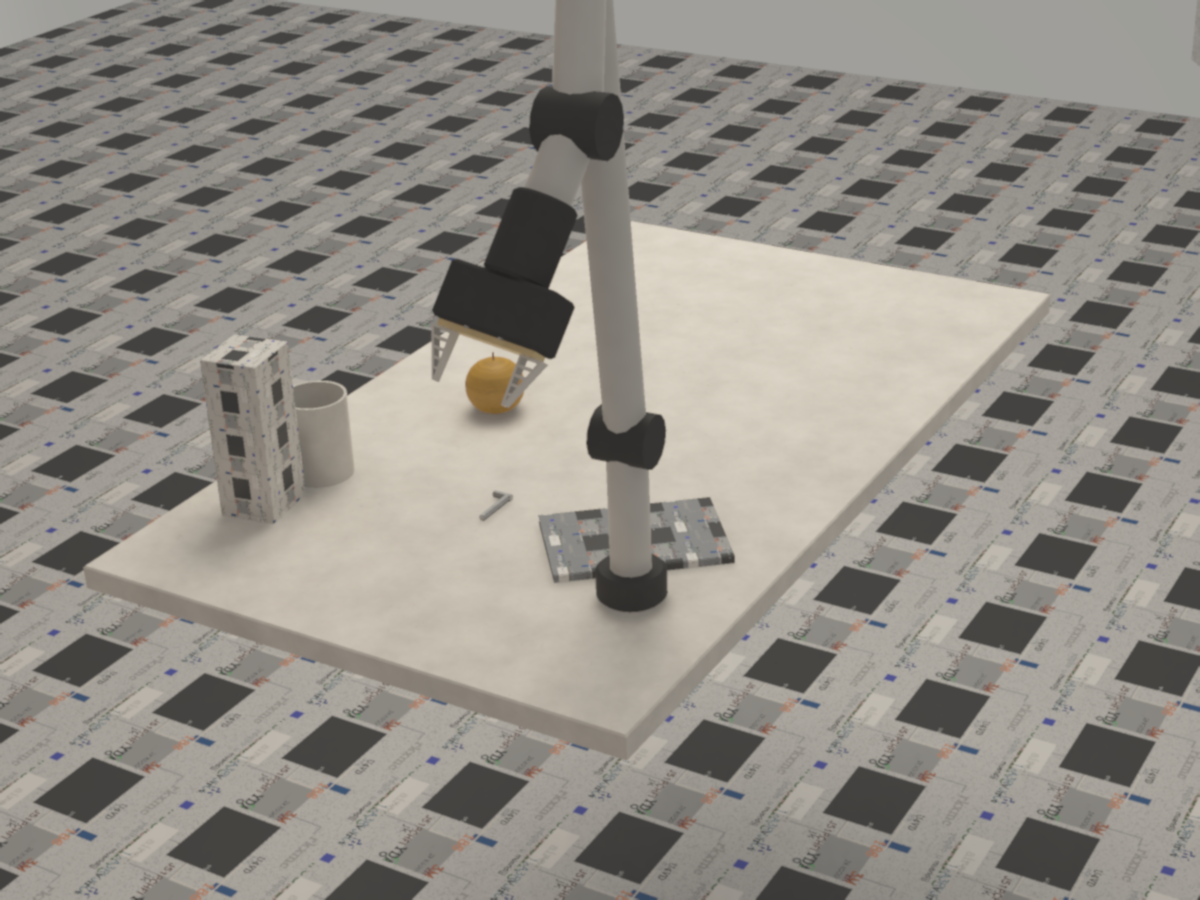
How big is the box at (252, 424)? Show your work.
Real size ≈ 20.9 cm
Edge pixels: (242, 336), (264, 521)
Size in the image = √((264 − 242)² + (521 − 336)²) = 186 px
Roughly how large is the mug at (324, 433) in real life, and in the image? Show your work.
Real size ≈ 12.6 cm
Edge pixels: (318, 381), (330, 485)
Size in the image = √((330 − 318)² + (485 − 381)²) = 105 px
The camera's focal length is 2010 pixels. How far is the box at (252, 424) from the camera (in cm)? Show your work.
Depth = focal length × real size ÷ size in the image = 2010 × 20.9 ÷ 186 = 225.9 cm
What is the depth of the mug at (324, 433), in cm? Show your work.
Depth = focal length × real size ÷ size in the image = 2010 × 12.6 ÷ 105 = 241.2 cm
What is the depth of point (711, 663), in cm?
201.2
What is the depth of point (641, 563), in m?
2.058
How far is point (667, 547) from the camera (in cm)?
216.4
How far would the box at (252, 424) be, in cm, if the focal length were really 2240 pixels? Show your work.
Depth = focal length × real size ÷ size in the image = 2240 × 20.9 ÷ 186 = 251.7 cm
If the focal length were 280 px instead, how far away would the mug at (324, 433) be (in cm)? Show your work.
Depth = focal length × real size ÷ size in the image = 280 × 12.6 ÷ 105 = 33.6 cm
